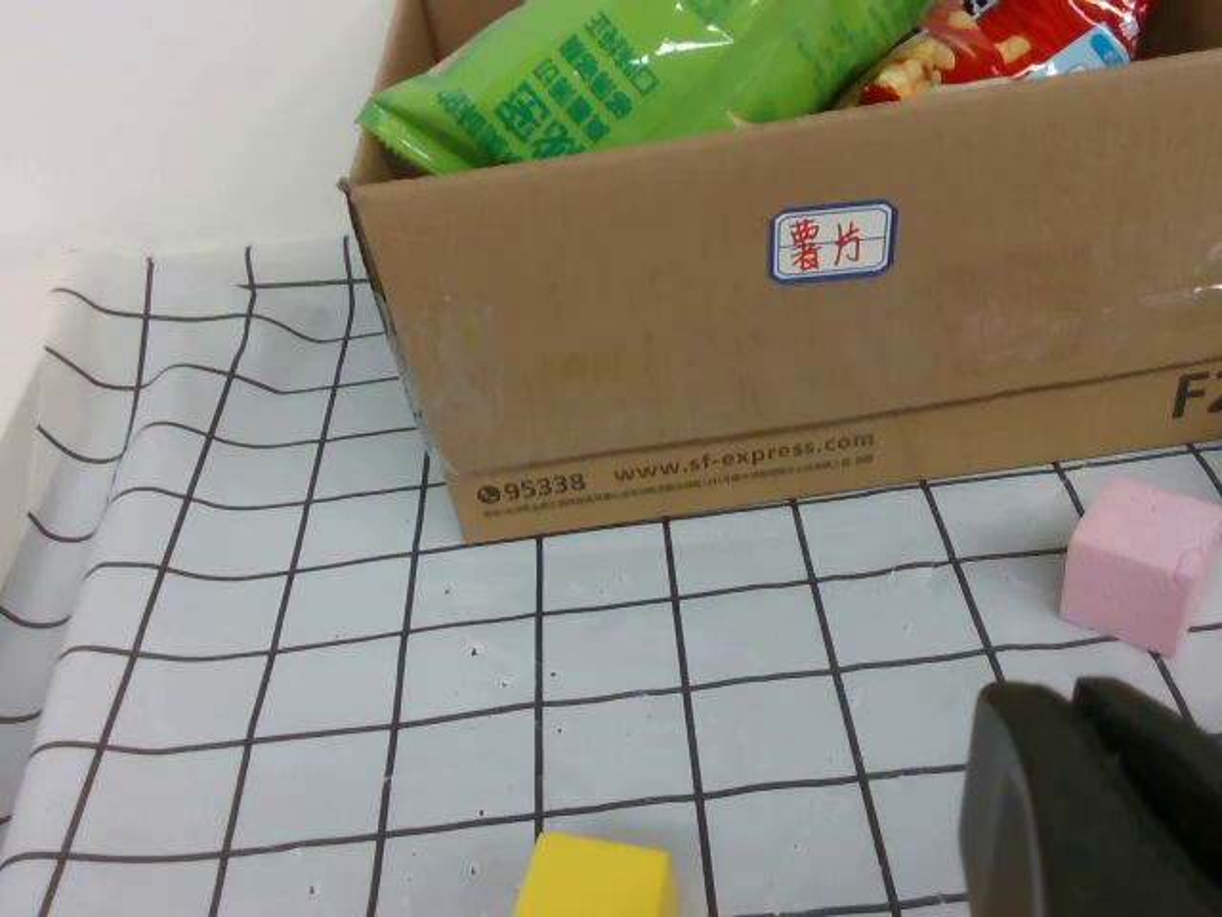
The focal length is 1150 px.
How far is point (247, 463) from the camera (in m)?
0.501
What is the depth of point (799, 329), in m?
0.377
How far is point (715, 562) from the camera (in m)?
0.418
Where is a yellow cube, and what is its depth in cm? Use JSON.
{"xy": [596, 879], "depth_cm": 29.0}
